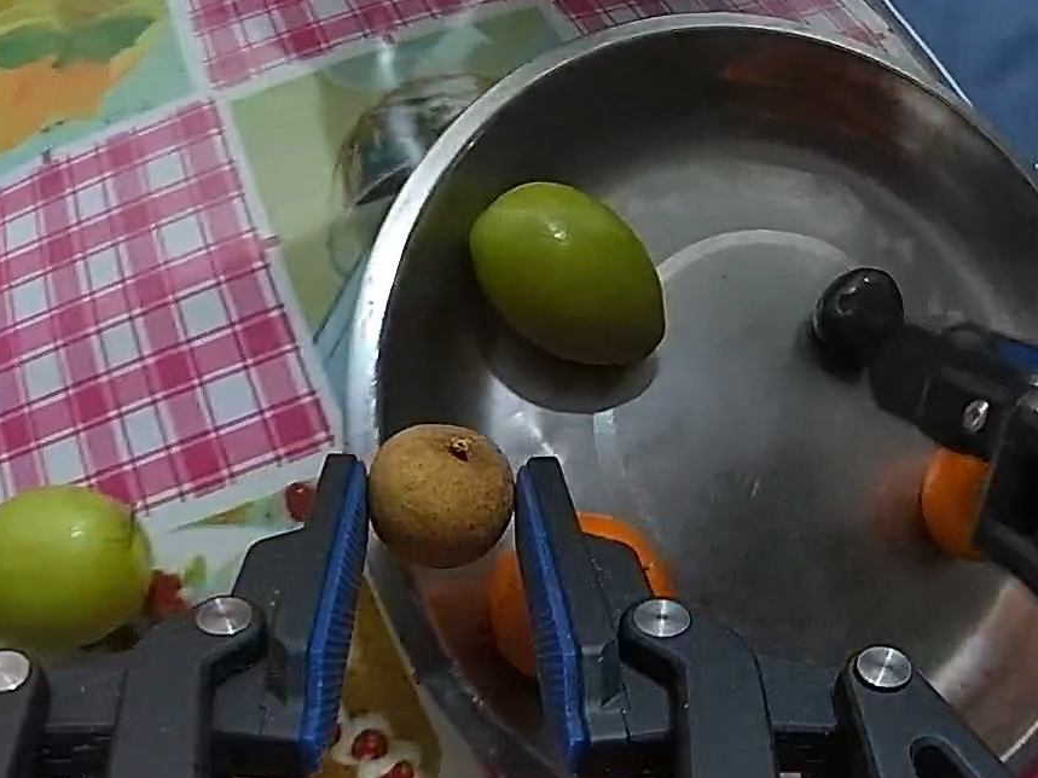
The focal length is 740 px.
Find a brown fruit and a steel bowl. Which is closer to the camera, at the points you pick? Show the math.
Brown fruit: pixel (441, 494), depth ≈ 11.1 cm
Steel bowl: pixel (1025, 178), depth ≈ 18.2 cm
Comparison: 11.1 < 18.2
Closer: brown fruit
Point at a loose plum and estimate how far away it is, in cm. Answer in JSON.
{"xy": [858, 313], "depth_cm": 17.8}
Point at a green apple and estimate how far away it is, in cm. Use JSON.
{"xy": [54, 564], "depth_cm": 13.8}
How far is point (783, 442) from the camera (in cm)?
18.4
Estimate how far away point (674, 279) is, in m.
0.20
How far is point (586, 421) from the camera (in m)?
0.19
